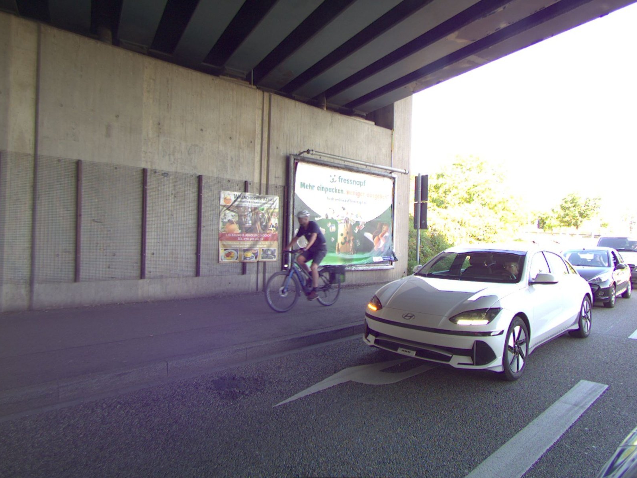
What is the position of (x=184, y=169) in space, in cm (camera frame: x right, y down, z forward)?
(-268, -134, 795)

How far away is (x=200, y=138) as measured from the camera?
8142 millimetres

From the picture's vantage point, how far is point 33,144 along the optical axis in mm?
6449

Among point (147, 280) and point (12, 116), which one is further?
point (147, 280)

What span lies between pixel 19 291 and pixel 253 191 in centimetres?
452

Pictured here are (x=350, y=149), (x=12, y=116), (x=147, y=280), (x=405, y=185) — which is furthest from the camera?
(x=405, y=185)

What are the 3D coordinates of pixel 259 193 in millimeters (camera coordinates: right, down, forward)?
(-1326, -993, 9035)

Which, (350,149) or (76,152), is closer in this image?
(76,152)

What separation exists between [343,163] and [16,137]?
22.3ft

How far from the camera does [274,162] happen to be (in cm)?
924

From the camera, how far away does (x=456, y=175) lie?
58.1 metres

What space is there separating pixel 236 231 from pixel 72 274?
3.11m

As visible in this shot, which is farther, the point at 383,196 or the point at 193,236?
the point at 383,196

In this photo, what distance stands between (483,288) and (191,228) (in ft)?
18.8

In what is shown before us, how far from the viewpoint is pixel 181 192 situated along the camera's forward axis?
7901 mm

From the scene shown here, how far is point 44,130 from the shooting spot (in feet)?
21.3

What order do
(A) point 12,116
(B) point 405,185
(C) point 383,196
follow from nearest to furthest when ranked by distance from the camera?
(A) point 12,116
(C) point 383,196
(B) point 405,185

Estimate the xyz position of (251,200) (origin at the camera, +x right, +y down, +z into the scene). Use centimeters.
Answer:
(-149, -82, 882)

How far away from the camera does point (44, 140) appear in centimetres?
651

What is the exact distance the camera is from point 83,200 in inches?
270

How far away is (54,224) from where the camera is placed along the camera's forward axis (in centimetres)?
663

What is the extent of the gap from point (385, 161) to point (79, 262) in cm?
817

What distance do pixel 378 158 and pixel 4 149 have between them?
8.50 m
